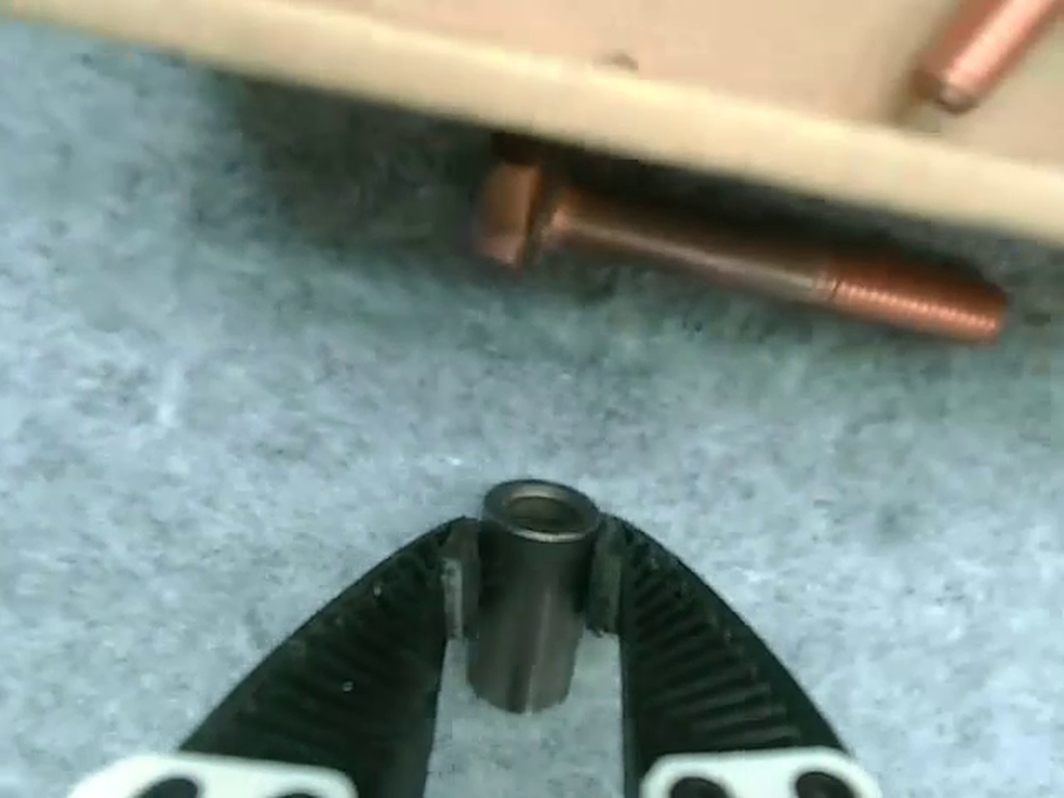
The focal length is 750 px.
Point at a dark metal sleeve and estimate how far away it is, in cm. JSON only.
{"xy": [529, 587], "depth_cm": 11.0}
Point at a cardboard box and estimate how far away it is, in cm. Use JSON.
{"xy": [547, 103], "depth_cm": 5.0}
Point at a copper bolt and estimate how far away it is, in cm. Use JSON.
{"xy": [732, 263], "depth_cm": 9.7}
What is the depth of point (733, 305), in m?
0.108
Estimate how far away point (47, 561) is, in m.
0.126
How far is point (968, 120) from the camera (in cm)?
9.6
